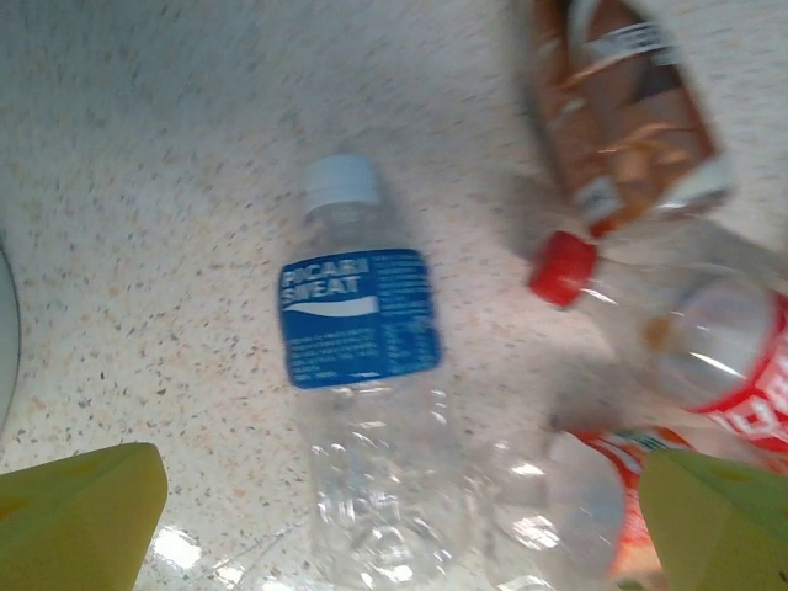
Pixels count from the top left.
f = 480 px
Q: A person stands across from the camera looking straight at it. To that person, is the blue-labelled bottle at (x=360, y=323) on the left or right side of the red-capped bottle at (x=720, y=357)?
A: right
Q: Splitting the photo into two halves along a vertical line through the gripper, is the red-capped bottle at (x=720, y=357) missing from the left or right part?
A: left
